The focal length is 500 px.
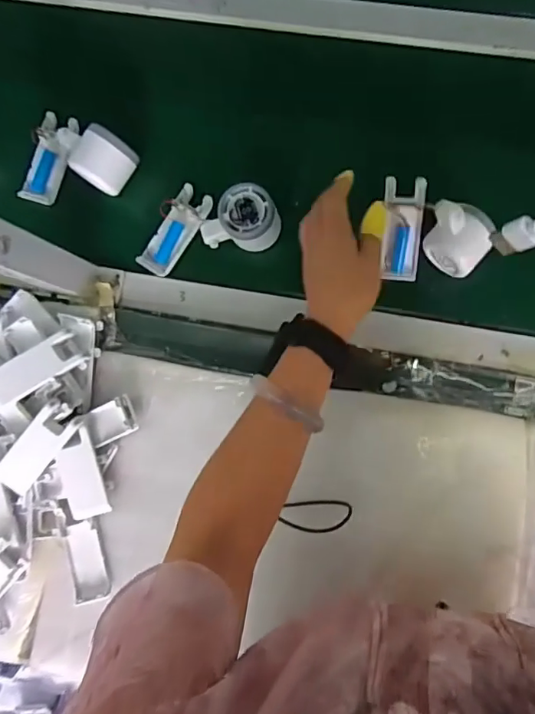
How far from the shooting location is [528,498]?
481 millimetres

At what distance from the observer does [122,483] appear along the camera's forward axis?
567 mm

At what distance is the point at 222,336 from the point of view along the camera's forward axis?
0.559 m

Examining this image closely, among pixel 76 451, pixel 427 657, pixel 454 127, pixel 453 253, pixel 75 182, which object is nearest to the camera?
pixel 427 657

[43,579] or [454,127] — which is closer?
[43,579]

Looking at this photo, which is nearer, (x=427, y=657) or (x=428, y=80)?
(x=427, y=657)

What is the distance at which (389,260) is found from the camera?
52.0cm

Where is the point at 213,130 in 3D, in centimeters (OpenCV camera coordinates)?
(-7.4, -32.7, 75.8)

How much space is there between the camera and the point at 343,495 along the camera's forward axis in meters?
0.488

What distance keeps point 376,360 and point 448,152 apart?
1.505ft

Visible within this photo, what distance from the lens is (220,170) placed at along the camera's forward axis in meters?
0.781

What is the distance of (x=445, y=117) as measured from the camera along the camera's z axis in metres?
0.775

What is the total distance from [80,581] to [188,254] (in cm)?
37.9

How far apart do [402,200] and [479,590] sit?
0.398 meters

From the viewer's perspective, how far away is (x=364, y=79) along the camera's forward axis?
77.1 cm

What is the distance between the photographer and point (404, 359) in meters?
0.526

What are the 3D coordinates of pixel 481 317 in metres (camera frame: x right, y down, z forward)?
(0.265, -0.048, 0.590)

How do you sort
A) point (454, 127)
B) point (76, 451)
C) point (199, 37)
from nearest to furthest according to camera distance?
point (76, 451) < point (199, 37) < point (454, 127)

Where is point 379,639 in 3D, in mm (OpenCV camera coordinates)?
(76, 192, 326)

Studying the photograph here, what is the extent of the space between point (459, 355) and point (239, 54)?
530mm

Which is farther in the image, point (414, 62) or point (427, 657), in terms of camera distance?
point (414, 62)

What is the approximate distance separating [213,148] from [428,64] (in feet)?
1.141

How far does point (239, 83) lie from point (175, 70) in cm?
9.5
